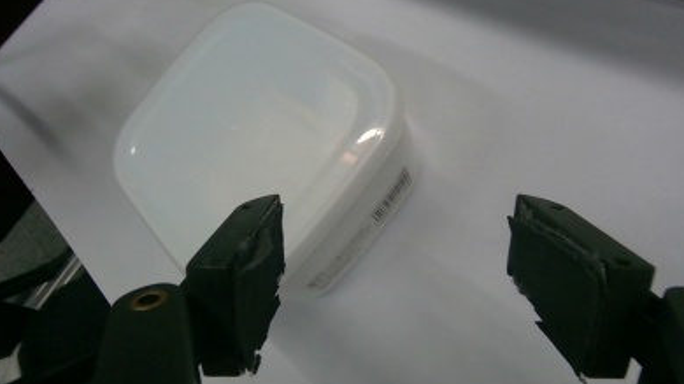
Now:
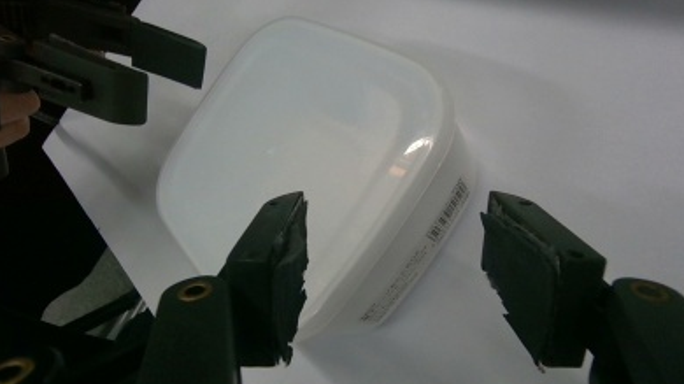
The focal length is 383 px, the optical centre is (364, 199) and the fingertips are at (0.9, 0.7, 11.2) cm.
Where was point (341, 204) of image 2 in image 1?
[296, 182]
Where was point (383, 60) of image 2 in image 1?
[344, 55]
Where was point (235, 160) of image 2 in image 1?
[197, 133]
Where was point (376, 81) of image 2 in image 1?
[336, 74]
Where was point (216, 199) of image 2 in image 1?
[177, 168]
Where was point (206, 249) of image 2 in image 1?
[165, 216]
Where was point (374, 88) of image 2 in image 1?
[334, 79]
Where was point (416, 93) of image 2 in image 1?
[372, 89]
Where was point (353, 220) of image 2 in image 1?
[308, 197]
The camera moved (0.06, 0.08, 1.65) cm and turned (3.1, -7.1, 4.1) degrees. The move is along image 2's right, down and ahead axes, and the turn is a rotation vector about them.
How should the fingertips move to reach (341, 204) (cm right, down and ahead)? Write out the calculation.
In image 1: (296, 182)
Lens distortion: small
Corrected for the turn = (296, 182) rotated by (-3.1, 7.1, -4.1) degrees = (344, 206)
Parallax in x = 344 - 341 = 3 px, too small to triangulate
Depth by eye ≈ 12.9 cm
Right of the camera = (x - centre x) × depth / focal length = (341 - 364) × 12.9 / 383 = -0.8 cm
Down from the camera = (y - centre y) × depth / focal length = (204 - 199) × 12.9 / 383 = 0.2 cm
From the fingertips = (right, down, depth) - fingertips = (-0.8, 0.2, 12.9) - (0.9, 0.7, 11.2) = (-1.7, -0.5, 1.7) cm
Would the fingertips close on that exact spot? no
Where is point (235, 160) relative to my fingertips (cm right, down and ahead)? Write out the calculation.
In image 1: (197, 133)
Lens distortion: small
Corrected for the turn = (197, 133) rotated by (-3.1, 7.1, -4.1) degrees = (248, 166)
Parallax in x = 248 - 235 = 13 px
Pixels from centre = 248 - 364 = -116 px
Depth = (focal length × move right - pixels from centre × move ahead) / parallax = (383 × 0.06 - (-116) × 1.65) / 13 = (22.98 - (-191.4)) / 13 = 214.38 / 13 = 16.5 cm
Right of the camera = (x - centre x) × depth / focal length = (235 - 364) × 16.5 / 383 = -5.6 cm
Down from the camera = (y - centre y) × depth / focal length = (160 - 199) × 16.5 / 383 = -1.7 cm
From the fingertips = (right, down, depth) - fingertips = (-5.6, -1.7, 16.5) - (0.9, 0.7, 11.2) = (-6.5, -2.4, 5.3) cm
Would the fingertips close on that exact spot? no
